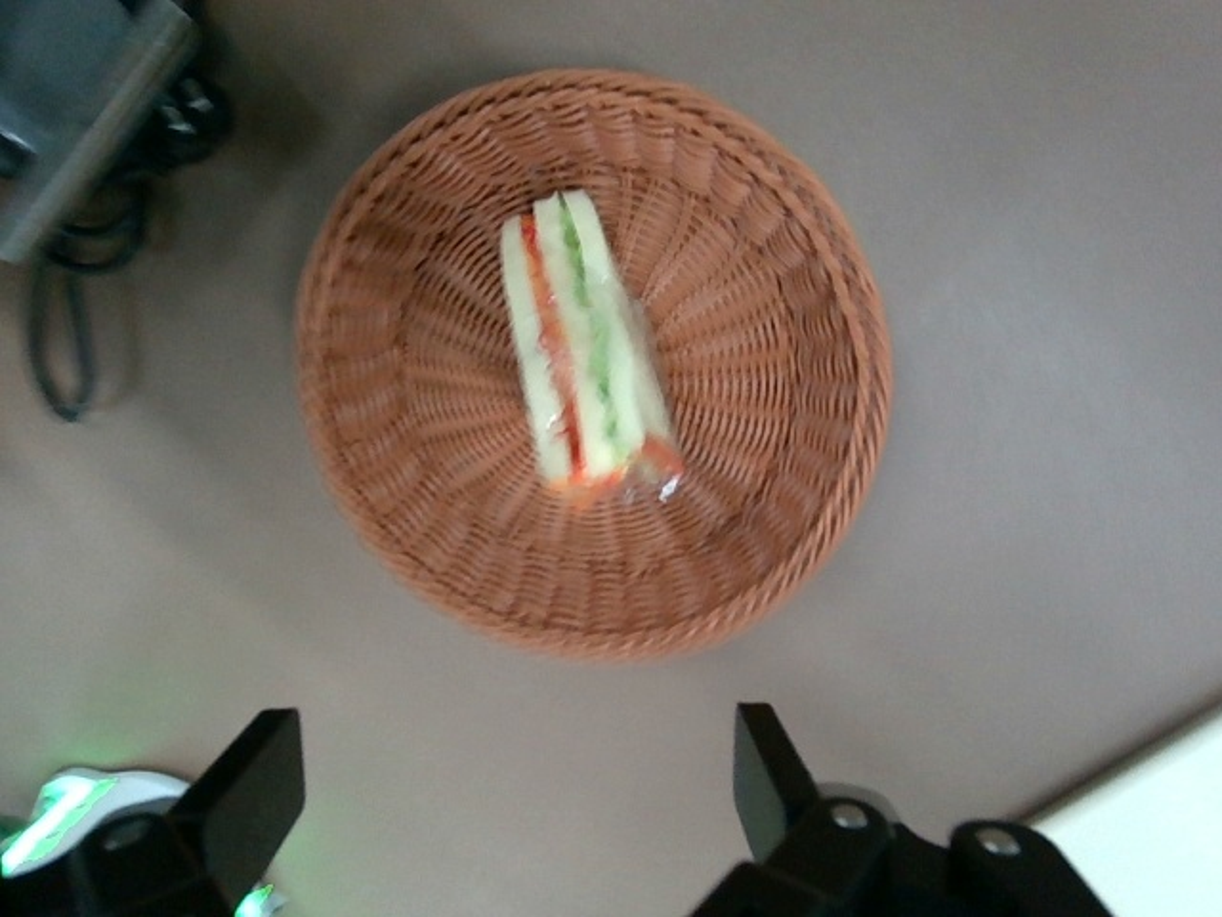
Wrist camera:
Question: How far should the jaws open to grab the wrapped sandwich seen at (x=583, y=344), in millimeters? Reply in plain English.
Answer: A grasp on the wrapped sandwich seen at (x=583, y=344) requires a jaw opening of about 55 millimetres.

